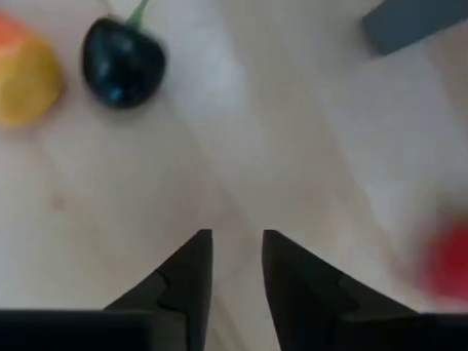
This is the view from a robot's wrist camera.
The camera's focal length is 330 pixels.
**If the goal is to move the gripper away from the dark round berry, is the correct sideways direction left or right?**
right

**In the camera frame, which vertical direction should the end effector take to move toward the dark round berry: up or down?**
up

